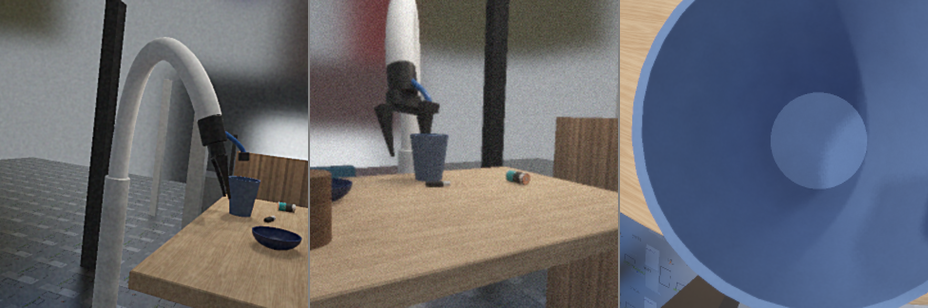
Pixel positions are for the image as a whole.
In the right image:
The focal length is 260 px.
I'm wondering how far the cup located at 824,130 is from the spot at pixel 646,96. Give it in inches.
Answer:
4.2 inches
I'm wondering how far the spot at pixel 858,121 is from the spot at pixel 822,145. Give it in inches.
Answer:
1.0 inches
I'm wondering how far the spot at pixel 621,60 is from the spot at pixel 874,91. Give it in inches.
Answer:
7.1 inches
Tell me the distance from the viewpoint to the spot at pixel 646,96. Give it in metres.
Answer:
0.051 metres
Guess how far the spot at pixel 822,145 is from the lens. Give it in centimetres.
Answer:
14.1 centimetres
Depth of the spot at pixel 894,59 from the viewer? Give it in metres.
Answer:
0.078 metres
